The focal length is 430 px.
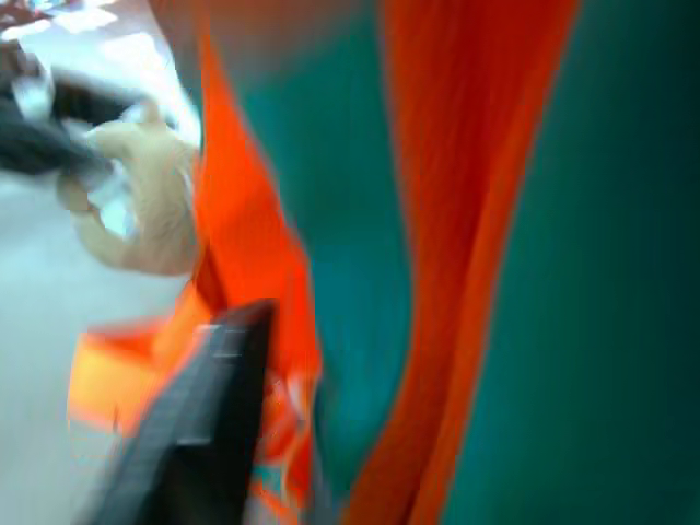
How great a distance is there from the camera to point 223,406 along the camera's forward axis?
0.066 metres

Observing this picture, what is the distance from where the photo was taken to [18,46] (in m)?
0.208

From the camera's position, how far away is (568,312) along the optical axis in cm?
5.2

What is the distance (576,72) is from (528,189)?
0.045ft

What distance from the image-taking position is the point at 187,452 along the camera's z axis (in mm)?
61

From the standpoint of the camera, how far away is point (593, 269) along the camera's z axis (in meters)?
0.050

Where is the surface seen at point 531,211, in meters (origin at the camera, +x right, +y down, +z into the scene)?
(0.023, -0.006, 0.052)

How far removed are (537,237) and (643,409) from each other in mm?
23

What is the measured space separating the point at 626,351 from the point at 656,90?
0.028m

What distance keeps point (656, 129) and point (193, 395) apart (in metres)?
0.070

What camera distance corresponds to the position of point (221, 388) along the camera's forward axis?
0.067 m

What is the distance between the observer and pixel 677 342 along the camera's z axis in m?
0.046

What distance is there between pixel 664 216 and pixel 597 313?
13 mm

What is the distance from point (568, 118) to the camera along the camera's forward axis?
0.048 metres

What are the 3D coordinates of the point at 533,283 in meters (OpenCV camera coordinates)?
(0.024, 0.003, 0.054)

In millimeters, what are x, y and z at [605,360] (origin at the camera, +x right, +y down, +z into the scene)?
(31, 12, 50)

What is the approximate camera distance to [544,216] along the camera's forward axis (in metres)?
0.052
